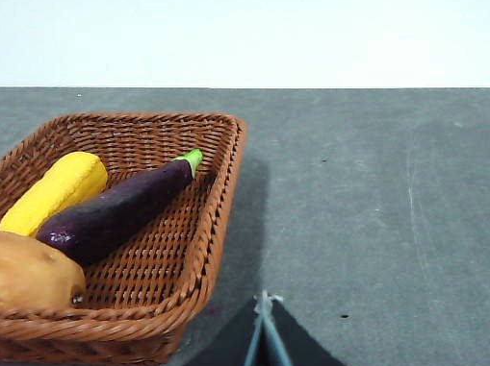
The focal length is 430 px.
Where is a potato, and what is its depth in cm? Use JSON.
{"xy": [4, 270], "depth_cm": 23.3}
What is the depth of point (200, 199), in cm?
40.0
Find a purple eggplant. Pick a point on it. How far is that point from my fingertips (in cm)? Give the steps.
Where the fingertips would meet: at (267, 306), depth ≈ 13.4 cm
Purple eggplant: at (88, 230), depth ≈ 29.4 cm
Forward = object depth - fingertip depth = 29.4 - 13.4 = 16.0 cm
Right of the fingertips ≈ -12.1 cm
Down from the fingertips ≈ -2.1 cm
Total distance = sqrt(forward^2 + right^2 + down^2) = sqrt(16.0^2 + (-12.1)^2 + (-2.1)^2) = 20.2 cm
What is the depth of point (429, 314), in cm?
29.3
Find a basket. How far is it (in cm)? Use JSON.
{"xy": [154, 282], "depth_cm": 30.6}
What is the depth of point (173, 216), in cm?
37.6
